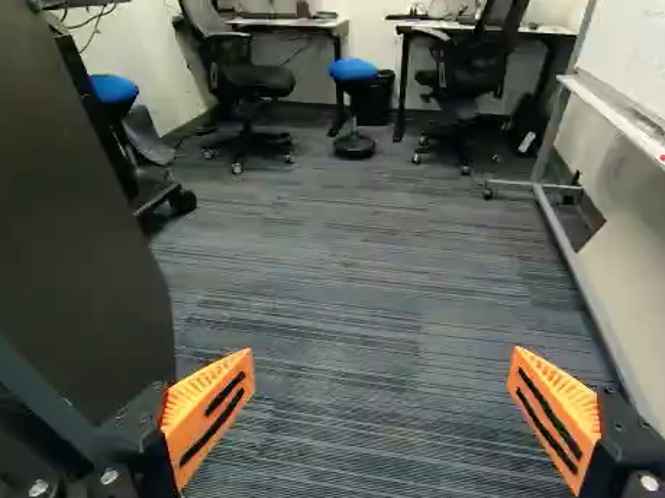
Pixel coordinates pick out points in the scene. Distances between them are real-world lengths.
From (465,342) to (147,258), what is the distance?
116.3cm

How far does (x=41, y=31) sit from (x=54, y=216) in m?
0.508

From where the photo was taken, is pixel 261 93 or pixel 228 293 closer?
pixel 228 293

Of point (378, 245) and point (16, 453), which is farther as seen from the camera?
point (378, 245)

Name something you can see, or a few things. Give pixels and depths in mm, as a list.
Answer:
- open door (25,194): 621 mm

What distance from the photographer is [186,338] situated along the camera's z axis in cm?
129.9

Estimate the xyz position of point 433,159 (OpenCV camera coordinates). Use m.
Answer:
(0.748, -0.654, 2.518)

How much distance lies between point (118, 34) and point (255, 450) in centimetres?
258.0

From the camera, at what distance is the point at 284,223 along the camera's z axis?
74.81 inches

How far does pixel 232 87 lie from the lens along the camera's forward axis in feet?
7.187

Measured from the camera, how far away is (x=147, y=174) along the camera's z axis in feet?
7.213

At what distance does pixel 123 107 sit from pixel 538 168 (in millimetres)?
2258

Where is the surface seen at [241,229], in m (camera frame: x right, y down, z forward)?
(-0.466, -0.098, 1.872)

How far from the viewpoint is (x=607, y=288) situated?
1215mm

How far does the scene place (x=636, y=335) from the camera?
3.288 ft

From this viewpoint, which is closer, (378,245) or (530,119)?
(378,245)

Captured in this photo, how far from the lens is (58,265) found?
26.08 inches

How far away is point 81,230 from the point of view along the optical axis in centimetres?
81.4
